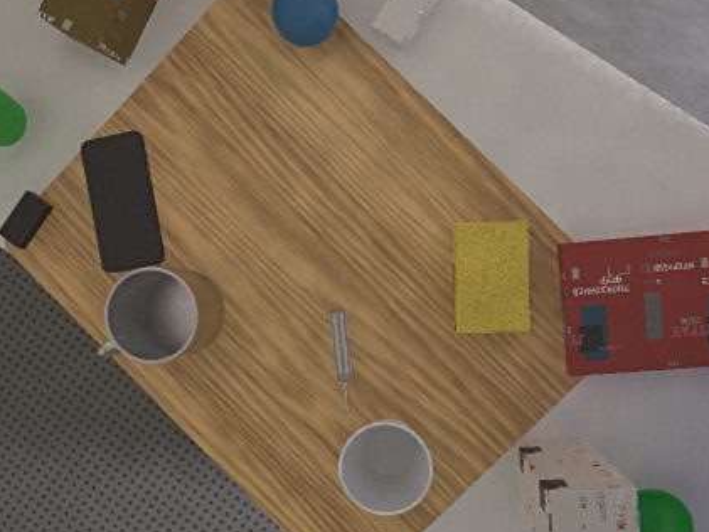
> At what distance from the camera does the ball at (x=305, y=10) appear? Tell me briefly.
The depth is 69.0 cm.
> Is the cup at (x=386, y=467) more than 30 cm from where the picture was taken?
Yes
> From the bowl at (x=662, y=527), how far is the point at (x=629, y=319)? Tell me briefly.
Looks like 21.5 cm.
> What distance is the bowl at (x=662, y=527) from the camera at? Tell me briefly.
Its depth is about 70.3 cm.
> the depth at the point at (x=83, y=26)? Tell me briefly.
70.8 cm.
> depth of the point at (x=629, y=319)
Tell me briefly.
Approximately 69.6 cm.
> Camera distance of the point at (x=526, y=285)? Tell me briefly.
Somewhere near 70.0 cm.
